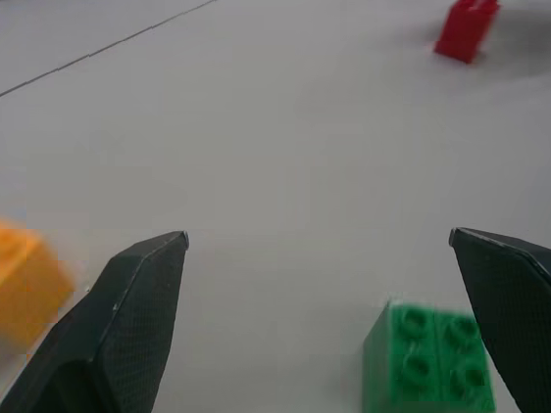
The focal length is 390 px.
the point at (126, 259) camera distance = 7 cm
the point at (479, 246) → the point at (140, 310) length = 8 cm
estimated depth of the point at (116, 266) = 7 cm
the point at (479, 246) range from camera = 9 cm
